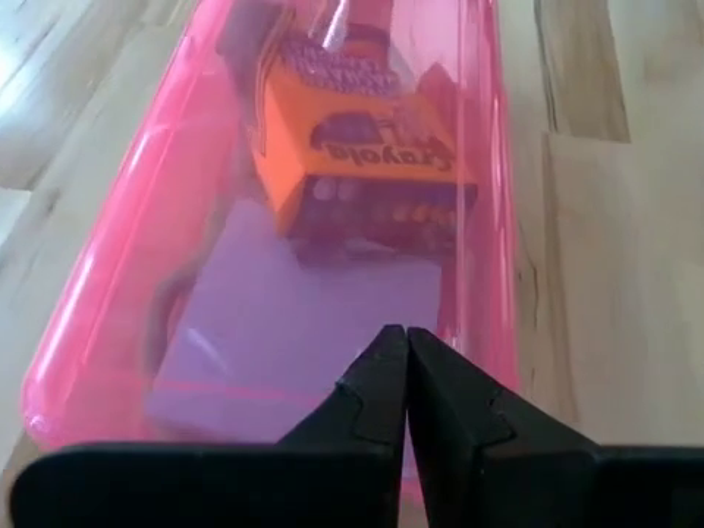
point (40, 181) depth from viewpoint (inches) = 8.1
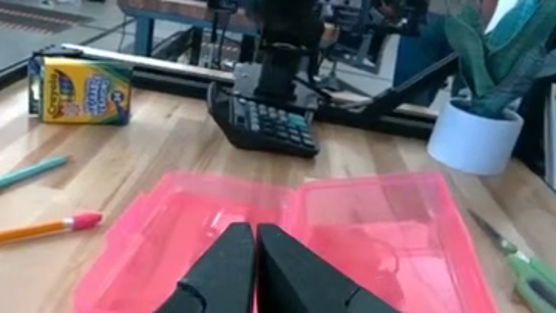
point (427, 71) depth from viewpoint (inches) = 28.0
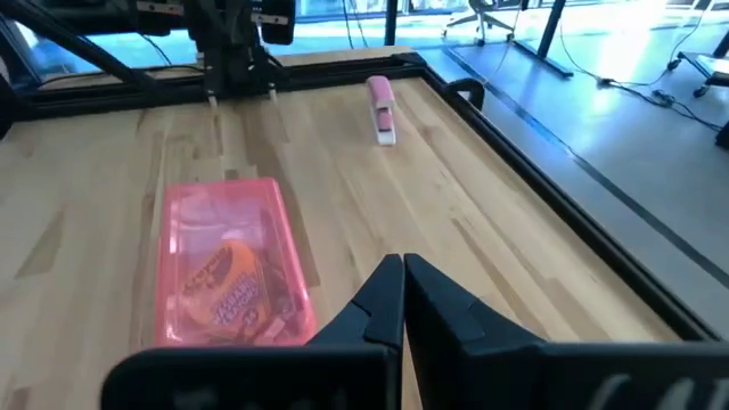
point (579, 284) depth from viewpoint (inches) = 16.0
